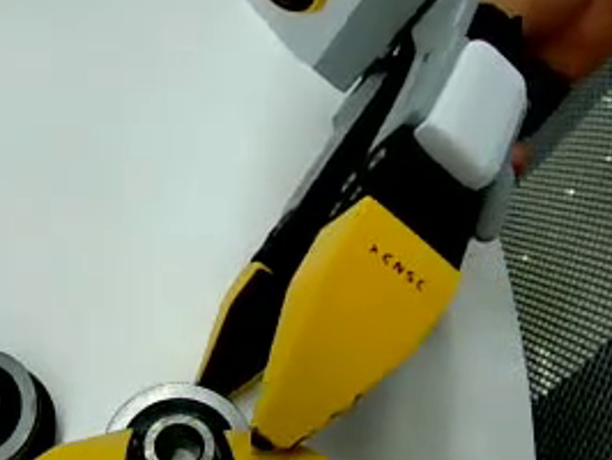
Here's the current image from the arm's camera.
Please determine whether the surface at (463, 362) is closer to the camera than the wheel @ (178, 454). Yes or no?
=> No
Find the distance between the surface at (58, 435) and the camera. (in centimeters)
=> 12.8 cm
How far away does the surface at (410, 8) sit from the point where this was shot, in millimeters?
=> 139 mm
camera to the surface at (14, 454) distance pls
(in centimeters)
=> 10.5 cm
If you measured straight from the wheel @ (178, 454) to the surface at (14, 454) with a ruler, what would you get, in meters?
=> 0.046 m
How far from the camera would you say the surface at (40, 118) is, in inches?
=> 9.2 in
